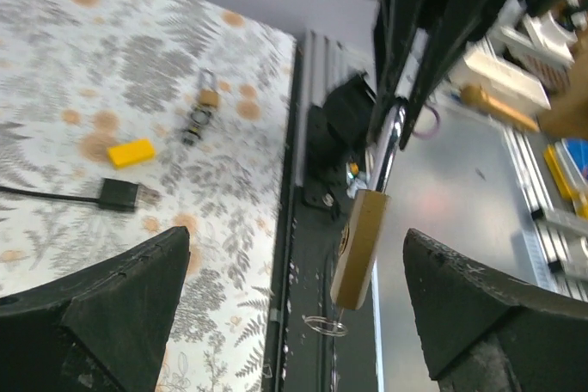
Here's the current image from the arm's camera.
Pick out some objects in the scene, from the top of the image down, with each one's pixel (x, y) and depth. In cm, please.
wooden handle tool: [474, 95]; 82.4 cm
small combination padlock: [207, 101]; 53.9 cm
yellow block: [141, 150]; 45.5 cm

